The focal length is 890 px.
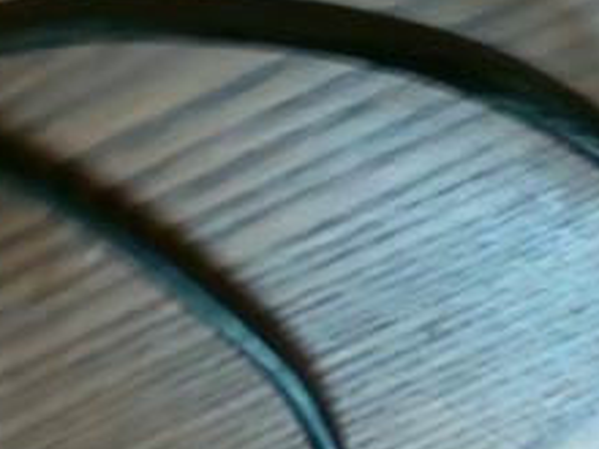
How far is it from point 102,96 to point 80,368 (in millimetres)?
39

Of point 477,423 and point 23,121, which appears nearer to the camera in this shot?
point 23,121

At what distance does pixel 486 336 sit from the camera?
4.77 inches

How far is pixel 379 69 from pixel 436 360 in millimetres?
45

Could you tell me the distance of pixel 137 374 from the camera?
0.122m

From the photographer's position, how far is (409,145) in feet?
0.343

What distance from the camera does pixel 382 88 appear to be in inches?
3.96

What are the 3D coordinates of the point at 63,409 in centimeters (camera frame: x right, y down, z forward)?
(-3.0, 2.5, 12.5)

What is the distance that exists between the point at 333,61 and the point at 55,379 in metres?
0.057

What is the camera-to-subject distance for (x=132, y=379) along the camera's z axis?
0.123 meters

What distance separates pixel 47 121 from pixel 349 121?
0.032 metres

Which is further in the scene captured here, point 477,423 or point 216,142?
point 477,423

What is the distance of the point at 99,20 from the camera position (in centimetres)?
9.4

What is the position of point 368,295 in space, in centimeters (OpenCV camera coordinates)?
(0.9, 0.9, 11.6)

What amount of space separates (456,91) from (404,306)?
31 millimetres

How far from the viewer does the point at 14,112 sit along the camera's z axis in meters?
0.102

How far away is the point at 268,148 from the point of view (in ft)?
0.342

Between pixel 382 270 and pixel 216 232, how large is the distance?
0.069ft

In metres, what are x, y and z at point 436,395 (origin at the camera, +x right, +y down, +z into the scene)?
(0.020, 0.025, 0.127)

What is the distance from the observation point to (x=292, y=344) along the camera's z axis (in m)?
0.121
